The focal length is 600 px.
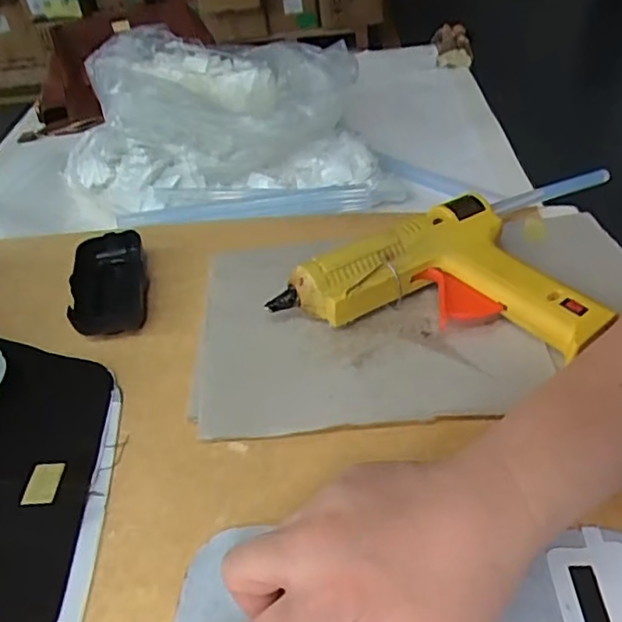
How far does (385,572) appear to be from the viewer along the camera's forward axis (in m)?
0.24

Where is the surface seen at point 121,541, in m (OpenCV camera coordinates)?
(-0.100, 0.122, 0.318)

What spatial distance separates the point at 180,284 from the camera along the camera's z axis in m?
0.47

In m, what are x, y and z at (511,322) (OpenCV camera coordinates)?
(0.135, 0.008, 0.402)

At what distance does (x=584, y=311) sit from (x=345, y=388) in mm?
157

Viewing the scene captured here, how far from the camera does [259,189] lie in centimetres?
64.3

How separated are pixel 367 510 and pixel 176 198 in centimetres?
46.2

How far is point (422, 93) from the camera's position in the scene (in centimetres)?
93.7

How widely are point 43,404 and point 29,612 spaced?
0.12 metres

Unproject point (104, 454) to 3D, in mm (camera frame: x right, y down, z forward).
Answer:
(-123, 86, 357)

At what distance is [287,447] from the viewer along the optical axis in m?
0.35

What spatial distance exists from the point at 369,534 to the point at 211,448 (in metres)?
0.14

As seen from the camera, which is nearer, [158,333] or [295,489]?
[295,489]

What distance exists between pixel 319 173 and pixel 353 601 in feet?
1.64

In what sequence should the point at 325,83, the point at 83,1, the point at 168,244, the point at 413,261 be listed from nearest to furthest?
the point at 413,261 → the point at 168,244 → the point at 325,83 → the point at 83,1

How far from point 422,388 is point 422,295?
90mm

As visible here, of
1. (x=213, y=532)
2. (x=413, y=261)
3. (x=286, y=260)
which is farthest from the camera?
(x=286, y=260)

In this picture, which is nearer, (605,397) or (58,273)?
(605,397)

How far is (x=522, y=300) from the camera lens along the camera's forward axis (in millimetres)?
389

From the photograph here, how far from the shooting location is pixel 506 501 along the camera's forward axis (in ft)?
0.79

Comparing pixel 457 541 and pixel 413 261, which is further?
pixel 413 261

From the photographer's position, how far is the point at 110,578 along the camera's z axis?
0.995ft

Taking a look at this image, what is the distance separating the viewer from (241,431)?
35.6 centimetres
